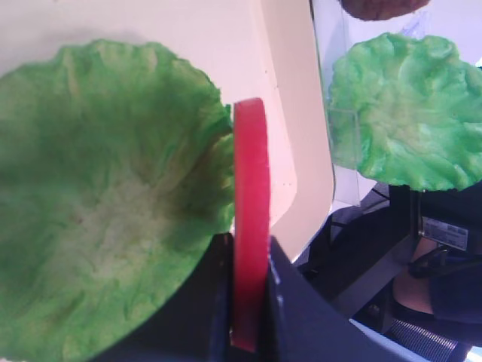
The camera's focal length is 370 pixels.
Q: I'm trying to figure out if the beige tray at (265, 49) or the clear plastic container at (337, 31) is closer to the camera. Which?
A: beige tray
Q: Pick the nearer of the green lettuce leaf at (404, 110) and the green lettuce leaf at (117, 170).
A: green lettuce leaf at (117, 170)
